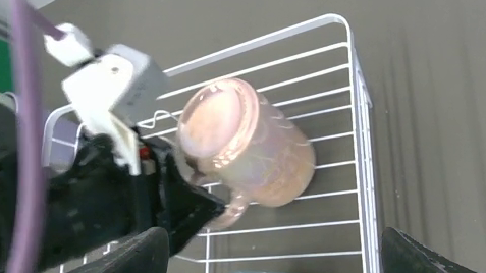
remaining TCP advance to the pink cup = 0.128 metres
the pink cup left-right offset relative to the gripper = left by 0.022 metres
